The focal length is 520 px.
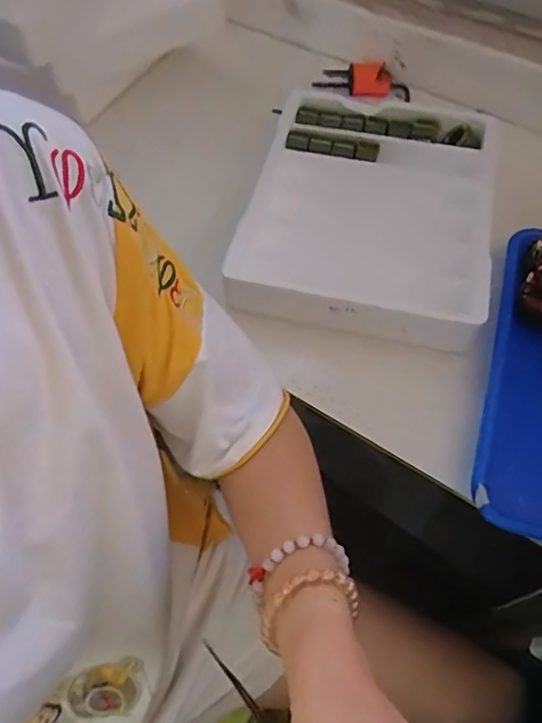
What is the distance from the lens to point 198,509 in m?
0.53

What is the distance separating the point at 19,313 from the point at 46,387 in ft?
0.11

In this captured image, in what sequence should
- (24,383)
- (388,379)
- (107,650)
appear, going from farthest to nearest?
(388,379) → (107,650) → (24,383)

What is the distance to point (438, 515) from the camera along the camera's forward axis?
2.795 ft

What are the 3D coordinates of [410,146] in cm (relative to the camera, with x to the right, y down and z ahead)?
(16.6, -25.5, 62.4)

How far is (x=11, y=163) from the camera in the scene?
20.8 centimetres

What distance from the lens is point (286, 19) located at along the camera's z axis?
78.7cm

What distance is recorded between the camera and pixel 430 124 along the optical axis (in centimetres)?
62.4

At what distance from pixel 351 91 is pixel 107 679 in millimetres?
751

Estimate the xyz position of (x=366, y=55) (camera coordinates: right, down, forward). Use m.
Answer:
(0.138, -0.441, 0.757)

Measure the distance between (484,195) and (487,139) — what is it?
102mm

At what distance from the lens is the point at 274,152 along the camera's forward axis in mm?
630

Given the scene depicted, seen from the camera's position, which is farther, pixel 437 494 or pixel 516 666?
pixel 437 494

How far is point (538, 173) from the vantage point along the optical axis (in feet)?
2.35

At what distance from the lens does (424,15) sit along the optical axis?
72.9cm

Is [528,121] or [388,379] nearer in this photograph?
[388,379]

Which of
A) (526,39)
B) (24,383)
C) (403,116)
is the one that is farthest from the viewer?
(526,39)

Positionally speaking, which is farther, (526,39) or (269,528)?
(526,39)

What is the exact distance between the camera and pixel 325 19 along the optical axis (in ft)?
2.46

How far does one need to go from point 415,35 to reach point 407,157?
20.5 cm

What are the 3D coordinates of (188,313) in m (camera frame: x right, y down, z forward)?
(-0.048, -0.028, 0.308)

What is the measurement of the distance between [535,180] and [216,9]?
1.634 ft

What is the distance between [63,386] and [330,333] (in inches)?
13.68
